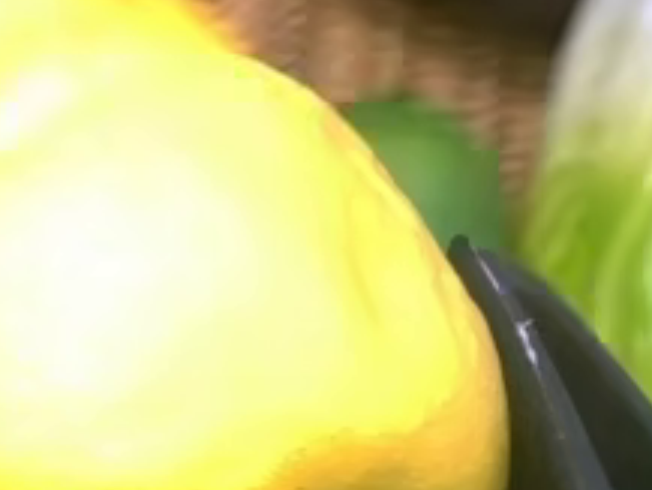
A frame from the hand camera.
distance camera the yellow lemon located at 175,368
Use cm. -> 8.4 centimeters.
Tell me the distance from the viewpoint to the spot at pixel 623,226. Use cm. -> 20.9 centimeters.
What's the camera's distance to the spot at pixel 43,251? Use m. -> 0.086 meters.
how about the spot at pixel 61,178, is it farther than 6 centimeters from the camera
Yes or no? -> Yes.
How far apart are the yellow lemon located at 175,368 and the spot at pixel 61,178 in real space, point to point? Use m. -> 0.021 meters.
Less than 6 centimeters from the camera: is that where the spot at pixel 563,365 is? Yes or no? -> No.
